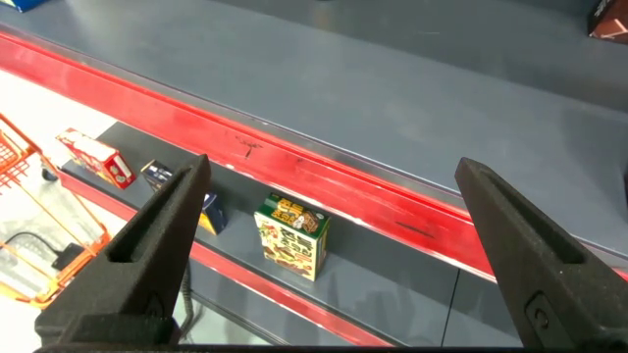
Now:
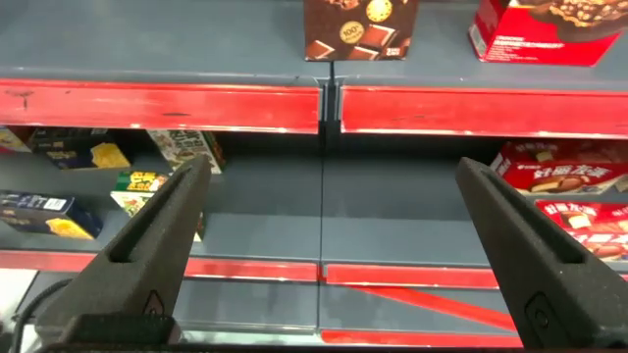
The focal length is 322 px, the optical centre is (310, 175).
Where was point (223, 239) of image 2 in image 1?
[334, 287]
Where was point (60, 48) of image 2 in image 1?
[300, 100]
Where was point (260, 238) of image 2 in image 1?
[373, 302]
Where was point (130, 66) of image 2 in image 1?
[376, 150]
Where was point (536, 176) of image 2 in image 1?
out of view
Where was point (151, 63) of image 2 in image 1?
[402, 154]
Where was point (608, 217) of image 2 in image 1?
out of view
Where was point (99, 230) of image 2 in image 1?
[223, 228]
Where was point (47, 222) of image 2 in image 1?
hidden
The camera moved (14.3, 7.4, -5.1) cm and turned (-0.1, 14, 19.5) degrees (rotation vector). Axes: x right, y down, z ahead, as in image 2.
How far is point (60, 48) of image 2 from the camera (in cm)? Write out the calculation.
In image 1: (300, 100)
Lens distortion: small
With the camera's turn undone = (300, 100) rotated by (0.1, -14, -19.5) degrees = (194, 118)
Disparity in x = 194 - 60 = 134 px
Pixels from centre = 194 - 310 = -116 px
Depth = (focal length * move right - pixels from centre * move ahead) / disparity = (322 * 14.3 - (-116) * (-5.1)) / 134 = (4604.6 - 591.6) / 134 = 4013 / 134 = 29.9 cm
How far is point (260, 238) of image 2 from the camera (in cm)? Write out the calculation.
In image 1: (373, 302)
Lens distortion: small
With the camera's turn undone = (373, 302) rotated by (0.1, -14, -19.5) degrees = (332, 283)
Disparity in x = 332 - 260 = 72 px
Pixels from centre = 332 - 310 = 22 px
Depth = (focal length * move right - pixels from centre * move ahead) / disparity = (322 * 14.3 - 22 * (-5.1)) / 72 = (4604.6 - (-112.2)) / 72 = 4716.8 / 72 = 65.5 cm
